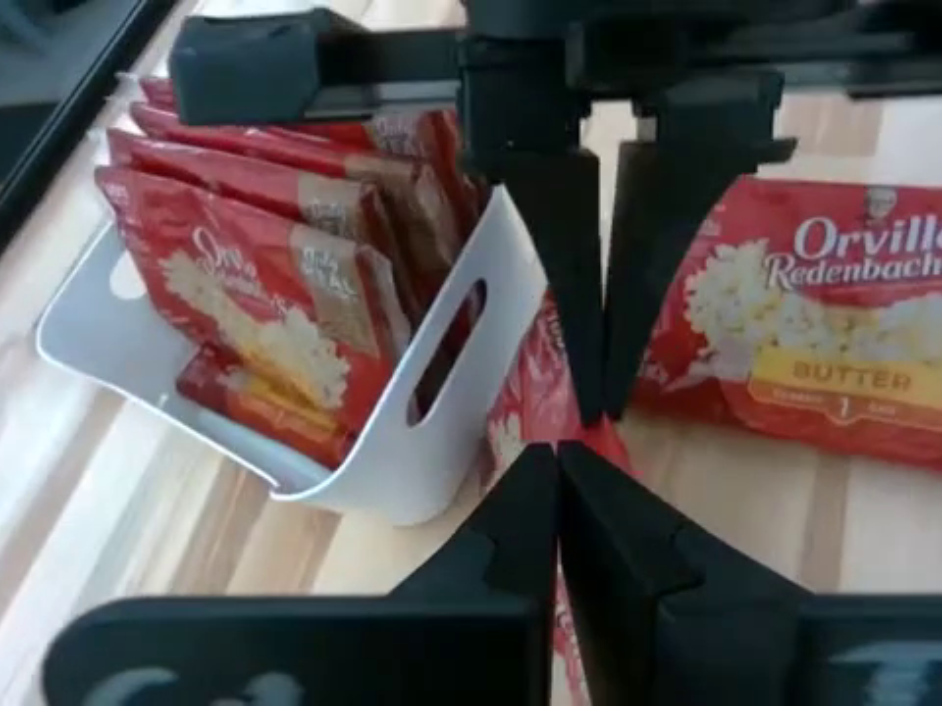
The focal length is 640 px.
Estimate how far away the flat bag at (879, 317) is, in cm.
23.4
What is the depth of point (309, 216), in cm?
22.0
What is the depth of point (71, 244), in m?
0.465
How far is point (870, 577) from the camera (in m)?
0.224
